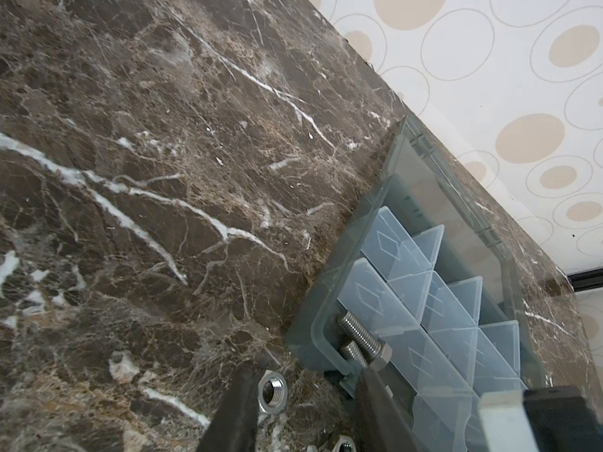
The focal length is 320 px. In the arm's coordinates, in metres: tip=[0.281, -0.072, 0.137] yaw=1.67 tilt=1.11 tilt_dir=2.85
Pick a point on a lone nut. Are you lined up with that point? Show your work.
Lone nut: pixel (271, 389)
Where the gripper would land, going straight down: (159, 398)
Error right in the picture ≈ 0.074 m
Error up in the picture ≈ 0.005 m
Picture right, in the arm's axes = (cos(yaw), sin(yaw)) = (cos(1.67), sin(1.67)) = (-0.099, 0.995)
Picture up, in the arm's axes = (-sin(yaw), cos(yaw)) = (-0.995, -0.099)
Move = error right × picture right + error up × picture up = 0.074 × (-0.099, 0.995) + 0.005 × (-0.995, -0.099) = (-0.012, 0.073) m
Goal = tip + move = (0.281, -0.072) + (-0.012, 0.073) = (0.269, 0.001) m
Distance to move = √((-0.012)² + 0.073²) = 0.074 m
Lined up (within 0.02 m)? 0.074 ≥ 0.02, so no
